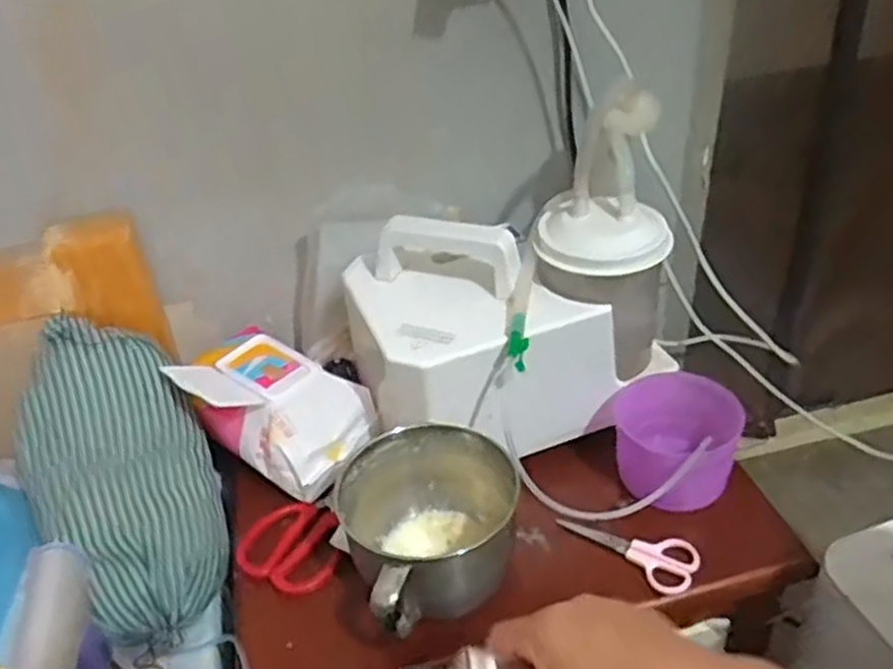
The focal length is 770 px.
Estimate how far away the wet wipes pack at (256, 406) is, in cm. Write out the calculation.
Endpoints: (162, 366), (328, 489)
Actual size ≈ 19.1 cm
Size in the image = √((328 − 162)² + (489 − 366)²) = 207 px
Distance from the camera = focal length × actual size / size in the image = 770 × 19.1 / 207 = 71.0 cm
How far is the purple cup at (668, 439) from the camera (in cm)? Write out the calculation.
Endpoints: (678, 371), (678, 512)
Actual size ≈ 12.1 cm
Size in the image = 512 − 371 = 141 px
Distance from the camera = focal length × actual size / size in the image = 770 × 12.1 / 141 = 66.1 cm
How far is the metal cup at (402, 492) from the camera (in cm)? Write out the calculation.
Endpoints: (406, 426), (406, 636)
Actual size ≈ 16.5 cm
Size in the image = 636 − 426 = 210 px
Distance from the camera = focal length × actual size / size in the image = 770 × 16.5 / 210 = 60.5 cm
